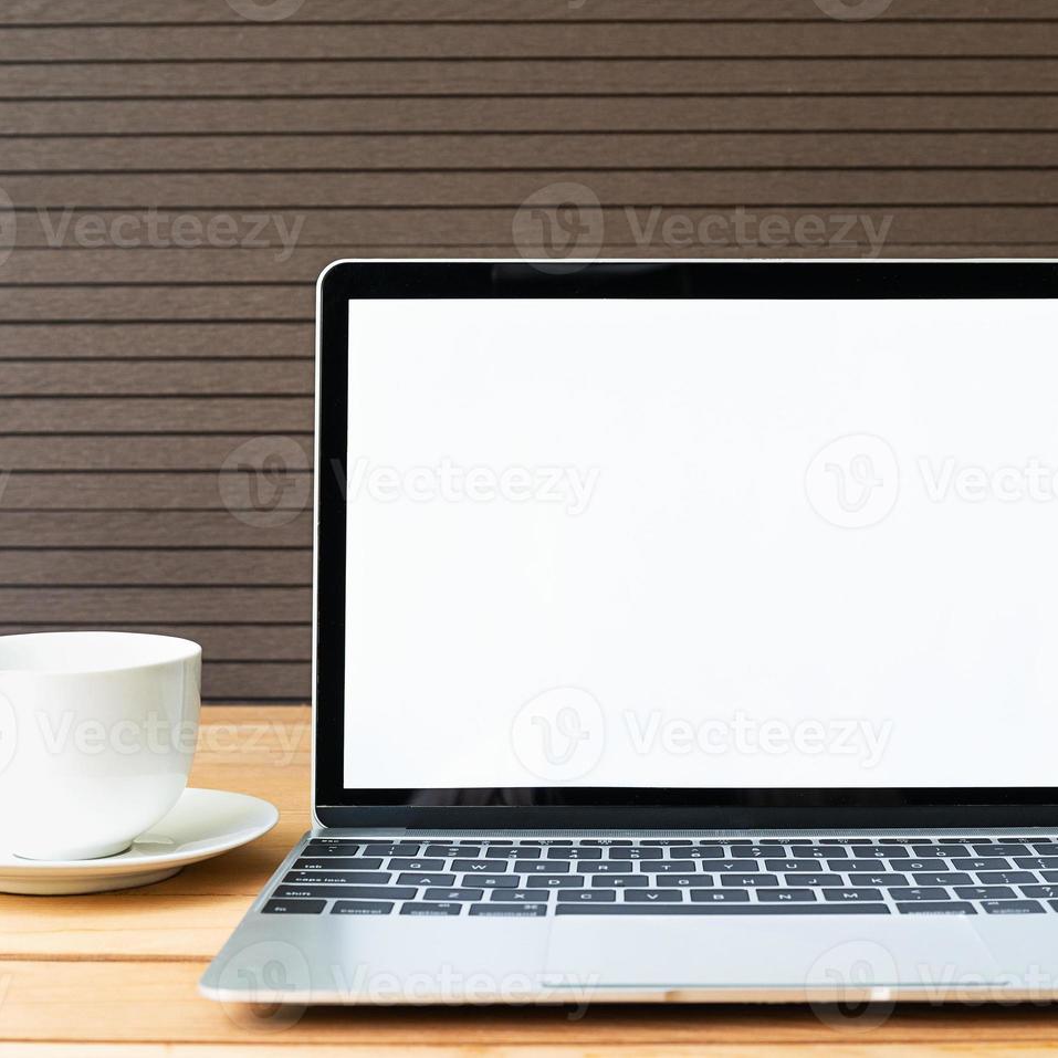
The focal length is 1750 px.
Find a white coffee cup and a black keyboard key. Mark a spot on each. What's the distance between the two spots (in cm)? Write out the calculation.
White coffee cup: pixel (53, 734), depth ≈ 52.3 cm
Black keyboard key: pixel (724, 909), depth ≈ 50.1 cm
Gap across the image ≈ 20.5 cm
Depth gap = 52.3 − 50.1 = 2.2 cm
Total distance = √(gap across the image² + depth gap²) = √(20.5² + 2.2²) = 20.6 cm
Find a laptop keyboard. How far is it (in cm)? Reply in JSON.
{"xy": [753, 876], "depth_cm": 53.0}
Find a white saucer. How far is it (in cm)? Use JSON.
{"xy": [101, 875], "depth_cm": 53.7}
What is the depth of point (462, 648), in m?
0.593
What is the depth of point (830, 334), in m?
0.603
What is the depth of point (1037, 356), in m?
0.600
